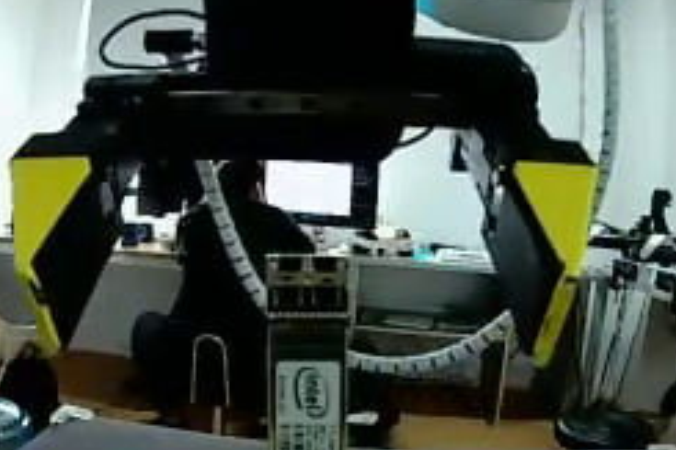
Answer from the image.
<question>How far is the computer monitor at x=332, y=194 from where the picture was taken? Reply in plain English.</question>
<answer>The camera's distance to the computer monitor at x=332, y=194 comes out to 2.78 m.</answer>
